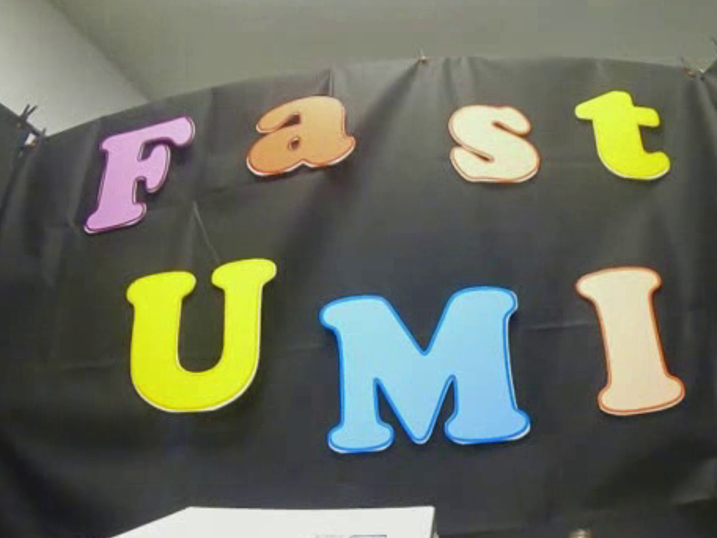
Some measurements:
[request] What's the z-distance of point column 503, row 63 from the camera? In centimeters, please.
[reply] Approximately 109.8 cm.
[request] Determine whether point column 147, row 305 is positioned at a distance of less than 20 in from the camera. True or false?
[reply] false
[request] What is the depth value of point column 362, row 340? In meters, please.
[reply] Around 0.868 m.
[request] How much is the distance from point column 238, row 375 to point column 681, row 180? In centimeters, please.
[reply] It comes to 98.8 cm.
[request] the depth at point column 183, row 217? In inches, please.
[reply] I'd say 40.6 in.
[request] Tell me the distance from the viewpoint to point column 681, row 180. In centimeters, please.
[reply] 89.7 cm from the camera.
